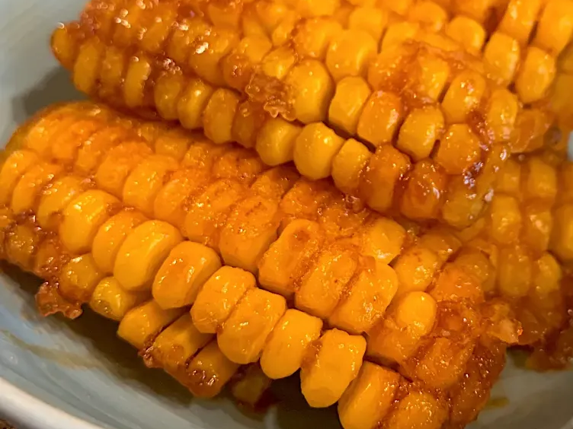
depth from camera for the yellow corn kernel seen at <331, 367>
A rough figure will do.
Answer: It's 0.16 metres away.
